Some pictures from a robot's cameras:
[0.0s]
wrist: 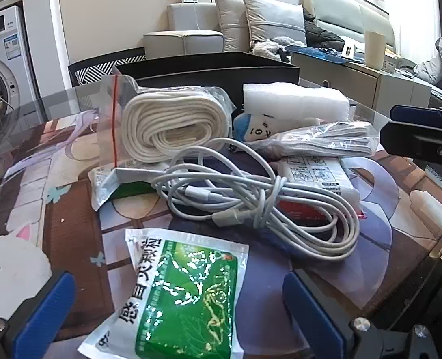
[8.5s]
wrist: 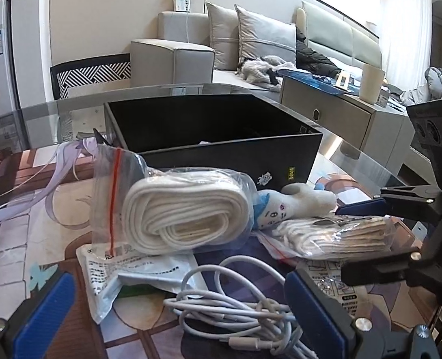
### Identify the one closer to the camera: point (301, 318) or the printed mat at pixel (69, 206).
That's point (301, 318).

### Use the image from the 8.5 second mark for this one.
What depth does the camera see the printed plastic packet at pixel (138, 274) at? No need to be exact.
Somewhere near 13 cm.

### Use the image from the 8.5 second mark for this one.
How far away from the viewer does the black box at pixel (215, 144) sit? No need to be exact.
16 cm, roughly.

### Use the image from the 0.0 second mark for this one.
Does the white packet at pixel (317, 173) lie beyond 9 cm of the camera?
yes

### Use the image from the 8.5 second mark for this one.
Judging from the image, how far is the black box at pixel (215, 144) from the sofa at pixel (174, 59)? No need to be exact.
Estimated: 86 cm.

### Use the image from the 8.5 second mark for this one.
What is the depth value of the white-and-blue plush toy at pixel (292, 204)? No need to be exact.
20 cm or so.

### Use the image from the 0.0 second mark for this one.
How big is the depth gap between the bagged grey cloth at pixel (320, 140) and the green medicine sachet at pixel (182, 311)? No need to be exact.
The bagged grey cloth at pixel (320, 140) is farther by 8 cm.

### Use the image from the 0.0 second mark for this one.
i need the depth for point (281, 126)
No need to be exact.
Roughly 21 cm.

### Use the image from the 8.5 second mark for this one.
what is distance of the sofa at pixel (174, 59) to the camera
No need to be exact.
The depth is 88 cm.

